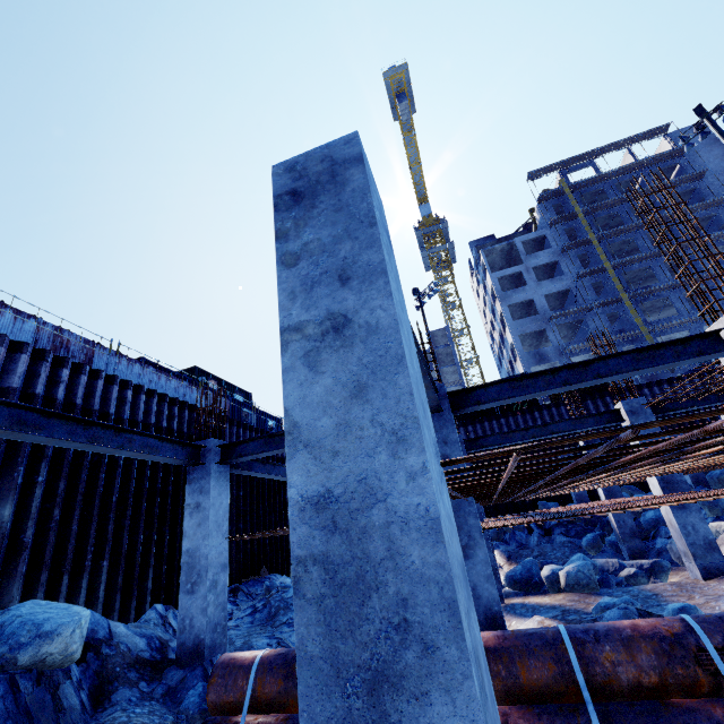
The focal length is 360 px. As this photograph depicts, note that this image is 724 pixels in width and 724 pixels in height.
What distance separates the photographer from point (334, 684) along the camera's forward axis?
1.23 m

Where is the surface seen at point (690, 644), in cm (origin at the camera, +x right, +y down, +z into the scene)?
(334, 287, 368)

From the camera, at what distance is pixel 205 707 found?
5219mm

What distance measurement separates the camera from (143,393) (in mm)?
12070

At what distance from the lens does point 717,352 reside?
561 centimetres

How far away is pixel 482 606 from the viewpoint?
17.2ft

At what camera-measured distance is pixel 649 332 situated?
3581 cm

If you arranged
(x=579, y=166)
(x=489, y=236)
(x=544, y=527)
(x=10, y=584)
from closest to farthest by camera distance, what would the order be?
1. (x=10, y=584)
2. (x=544, y=527)
3. (x=579, y=166)
4. (x=489, y=236)

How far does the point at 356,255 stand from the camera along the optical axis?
188 cm

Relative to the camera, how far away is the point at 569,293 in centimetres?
4238

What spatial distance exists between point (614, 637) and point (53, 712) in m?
6.83

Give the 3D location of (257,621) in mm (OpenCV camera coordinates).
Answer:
(-2981, 7396, 10312)

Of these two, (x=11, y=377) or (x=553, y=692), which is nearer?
(x=553, y=692)

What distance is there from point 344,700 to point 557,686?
410cm

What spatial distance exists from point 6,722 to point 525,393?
8120 mm

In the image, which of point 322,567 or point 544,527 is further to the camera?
point 544,527

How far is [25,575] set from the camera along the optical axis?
8.00 meters

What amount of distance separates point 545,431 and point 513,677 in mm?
7741

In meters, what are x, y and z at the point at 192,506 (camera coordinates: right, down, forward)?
(-3.41, 2.91, 7.31)

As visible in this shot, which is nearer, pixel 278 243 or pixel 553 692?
pixel 278 243

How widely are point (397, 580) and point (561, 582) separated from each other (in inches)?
413

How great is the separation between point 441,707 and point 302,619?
525mm

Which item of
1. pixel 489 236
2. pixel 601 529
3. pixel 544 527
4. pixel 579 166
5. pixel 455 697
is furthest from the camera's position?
pixel 489 236
